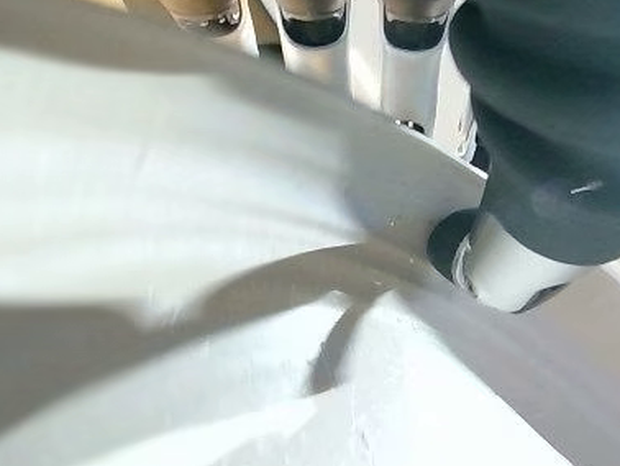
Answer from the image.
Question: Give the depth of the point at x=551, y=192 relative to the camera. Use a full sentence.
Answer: Relative to the camera, the point at x=551, y=192 sits at a depth of 6.8cm.

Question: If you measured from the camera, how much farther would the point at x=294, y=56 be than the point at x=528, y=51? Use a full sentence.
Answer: The additional distance from the camera to the point at x=294, y=56, beyond the point at x=528, y=51, is 6.8cm.

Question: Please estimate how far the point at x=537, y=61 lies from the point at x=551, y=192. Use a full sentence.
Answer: The vector from the point at x=537, y=61 to the point at x=551, y=192 has a length of 1.8cm.

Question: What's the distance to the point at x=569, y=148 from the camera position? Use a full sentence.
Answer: The camera is separated from the point at x=569, y=148 by 7.1cm.

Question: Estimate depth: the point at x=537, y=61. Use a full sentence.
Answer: The range from the camera to the point at x=537, y=61 is 6.7cm.

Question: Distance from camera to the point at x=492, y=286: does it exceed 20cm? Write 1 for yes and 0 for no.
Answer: 0

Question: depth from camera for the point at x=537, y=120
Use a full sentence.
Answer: The point at x=537, y=120 has a depth from the camera of 6.9cm.

